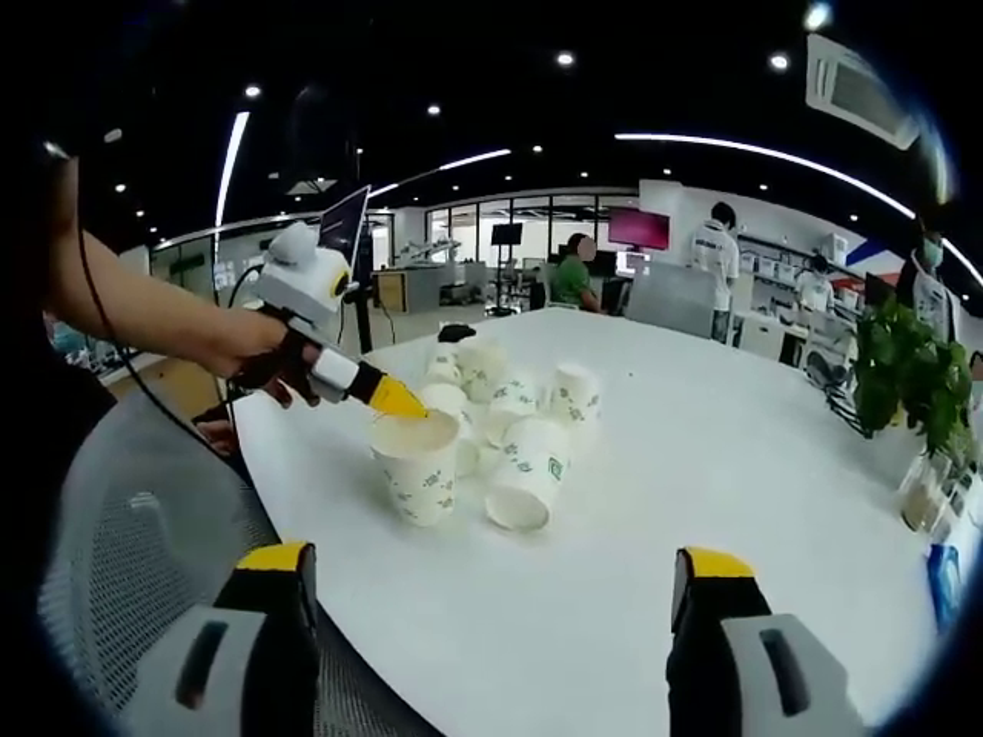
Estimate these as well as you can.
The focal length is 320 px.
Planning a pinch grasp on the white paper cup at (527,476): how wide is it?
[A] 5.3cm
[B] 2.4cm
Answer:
[A]
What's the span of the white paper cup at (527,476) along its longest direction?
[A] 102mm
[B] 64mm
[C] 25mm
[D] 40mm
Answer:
[A]
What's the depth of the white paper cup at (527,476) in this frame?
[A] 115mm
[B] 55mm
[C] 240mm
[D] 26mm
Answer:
[C]
